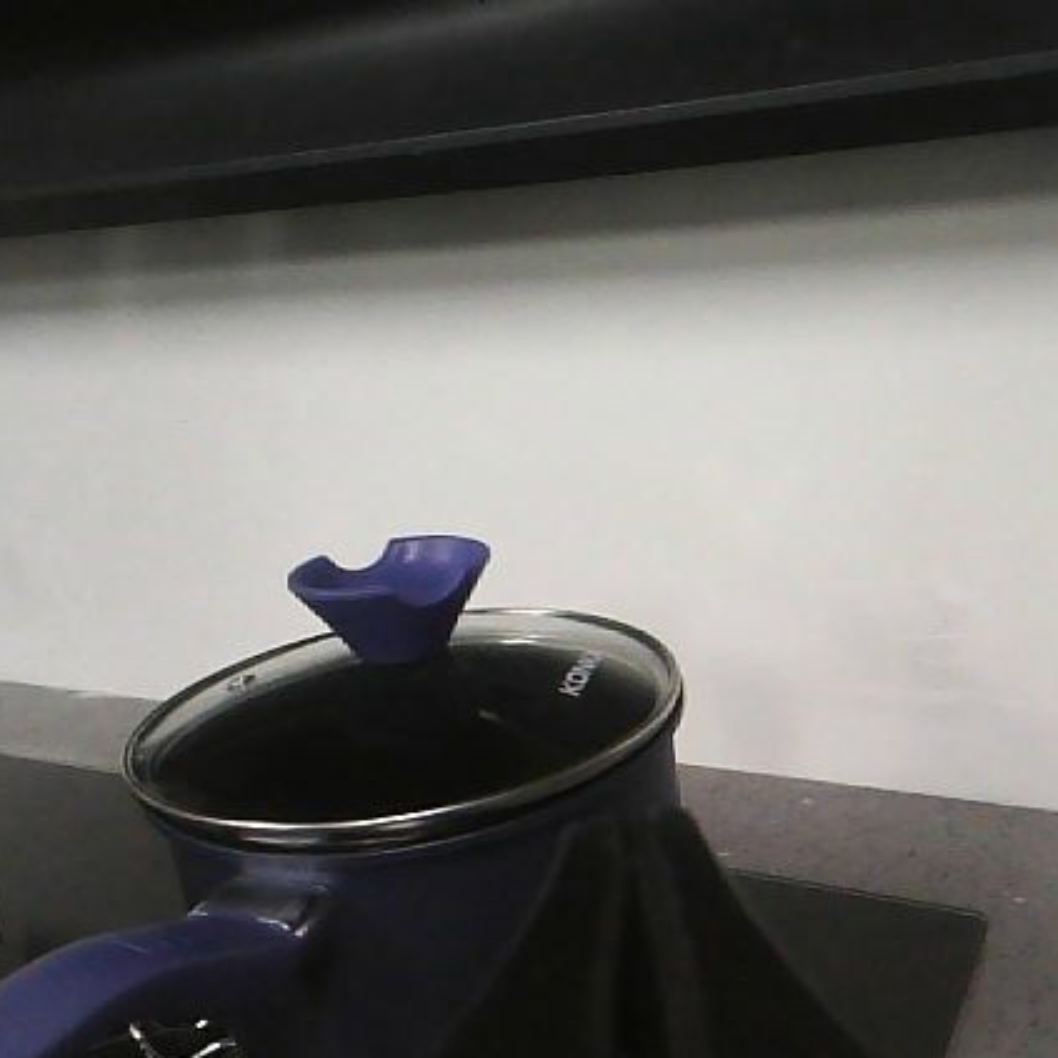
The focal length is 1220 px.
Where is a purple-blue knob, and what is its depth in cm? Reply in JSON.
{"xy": [396, 606], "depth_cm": 35.3}
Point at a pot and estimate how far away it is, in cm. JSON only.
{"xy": [358, 851], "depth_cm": 30.5}
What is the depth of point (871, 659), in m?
0.587
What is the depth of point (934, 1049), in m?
0.424
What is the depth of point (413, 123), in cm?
53.7
